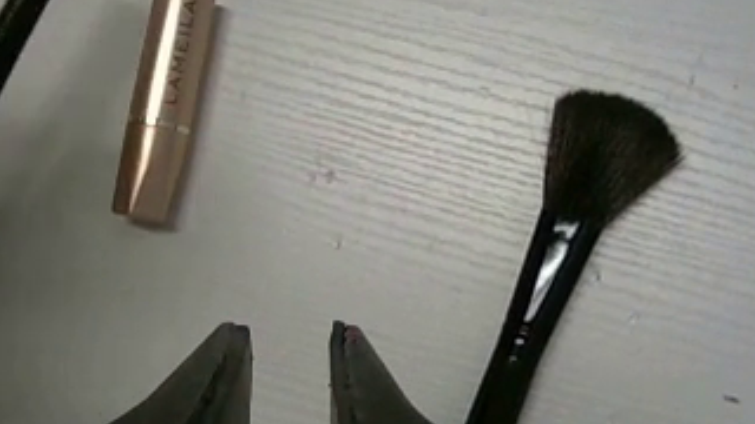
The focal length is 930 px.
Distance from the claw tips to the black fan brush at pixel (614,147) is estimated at 16.1 centimetres.
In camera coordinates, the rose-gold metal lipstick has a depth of 30.5 centimetres.
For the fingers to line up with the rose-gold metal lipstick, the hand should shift 4.5 centimetres left.
